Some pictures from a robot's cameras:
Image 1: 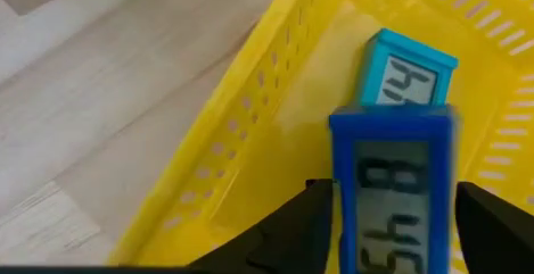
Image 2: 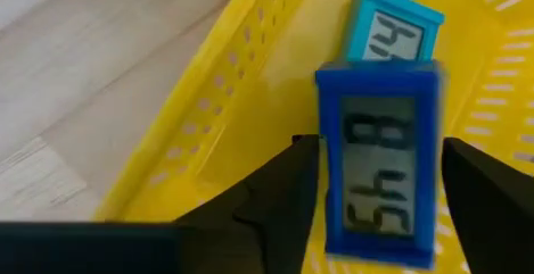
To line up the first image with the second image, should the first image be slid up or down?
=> up
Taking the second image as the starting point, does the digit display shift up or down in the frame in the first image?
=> down
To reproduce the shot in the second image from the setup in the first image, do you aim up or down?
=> down
